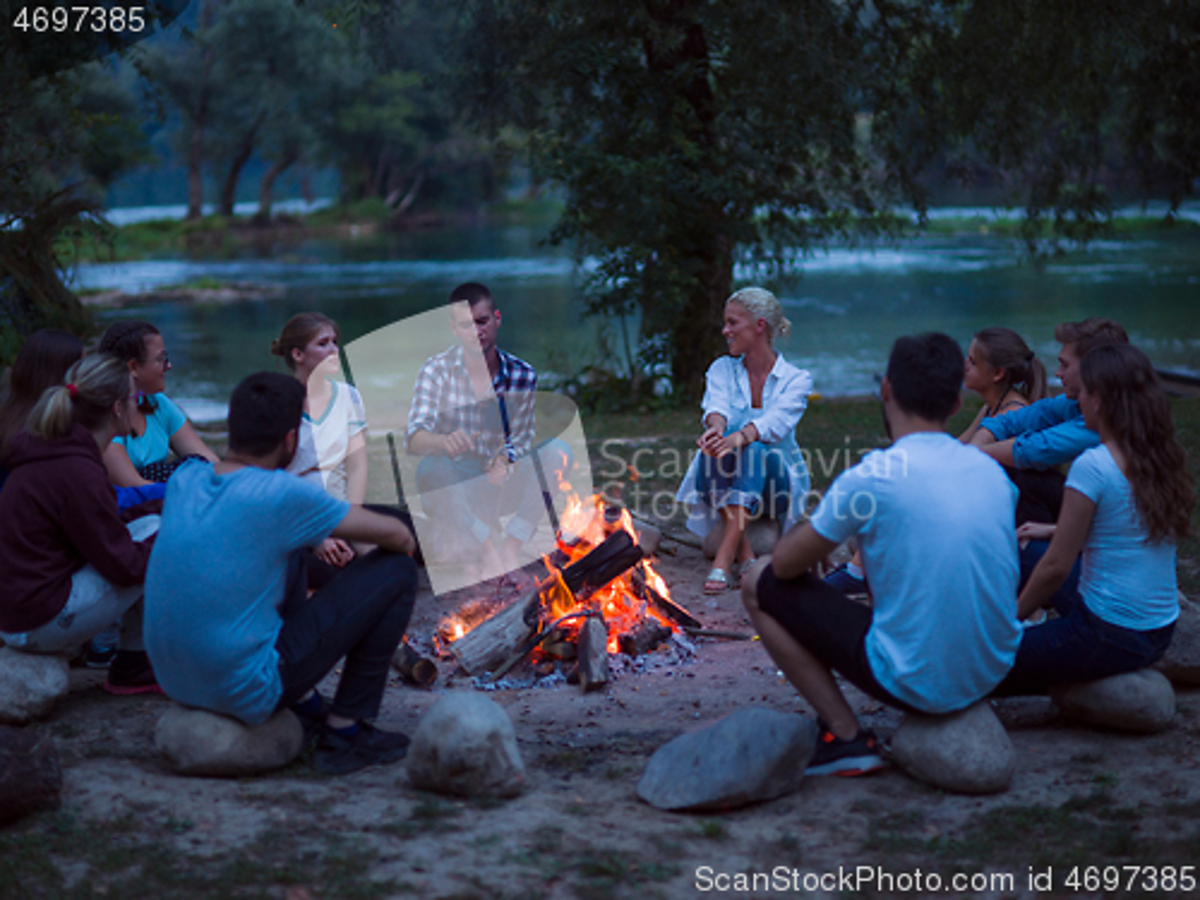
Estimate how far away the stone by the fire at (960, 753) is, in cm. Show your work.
Endpoints: (889, 749), (1014, 749)
Actual size ≈ 38.0 cm
Size in the image = 1014 − 889 = 125 px
Focal length ≈ 1140 px
Depth = focal length × actual size / size in the image = 1140 × 38.0 / 125 = 346.6 cm
